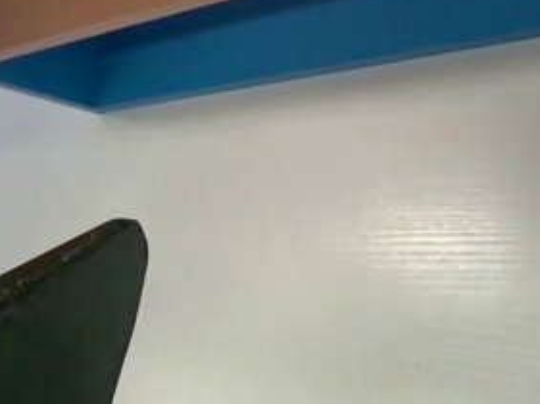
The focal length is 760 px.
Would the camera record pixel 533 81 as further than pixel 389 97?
No

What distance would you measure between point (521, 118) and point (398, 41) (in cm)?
10.1

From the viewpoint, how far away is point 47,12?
496mm

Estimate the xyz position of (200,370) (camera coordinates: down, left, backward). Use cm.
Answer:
(11.7, 4.8, -55.4)

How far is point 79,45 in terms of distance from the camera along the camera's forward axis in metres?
0.652

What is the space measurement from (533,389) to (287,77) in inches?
10.68

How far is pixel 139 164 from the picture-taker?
638 mm

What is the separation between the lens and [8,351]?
0.339 ft

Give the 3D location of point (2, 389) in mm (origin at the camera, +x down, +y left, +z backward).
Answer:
(23, 33, -102)

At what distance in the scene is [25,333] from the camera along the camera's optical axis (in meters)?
0.107

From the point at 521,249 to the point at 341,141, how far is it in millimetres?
150

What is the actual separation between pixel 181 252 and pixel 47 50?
0.660 feet

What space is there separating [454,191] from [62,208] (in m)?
0.390

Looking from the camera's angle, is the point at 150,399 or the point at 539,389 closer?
the point at 539,389

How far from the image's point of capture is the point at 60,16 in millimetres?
485

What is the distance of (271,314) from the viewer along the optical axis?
1.701ft

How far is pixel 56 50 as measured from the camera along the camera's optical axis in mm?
635

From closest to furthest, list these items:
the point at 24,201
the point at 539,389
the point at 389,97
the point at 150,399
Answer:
the point at 539,389, the point at 389,97, the point at 150,399, the point at 24,201

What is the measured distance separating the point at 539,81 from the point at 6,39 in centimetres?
35.0

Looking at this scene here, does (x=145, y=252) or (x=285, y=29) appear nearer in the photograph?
(x=145, y=252)

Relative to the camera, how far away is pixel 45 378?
0.113 metres

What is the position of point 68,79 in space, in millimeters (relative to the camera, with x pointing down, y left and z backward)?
(-102, 166, -644)

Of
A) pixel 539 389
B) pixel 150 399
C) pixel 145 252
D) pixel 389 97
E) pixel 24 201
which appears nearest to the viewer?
pixel 145 252
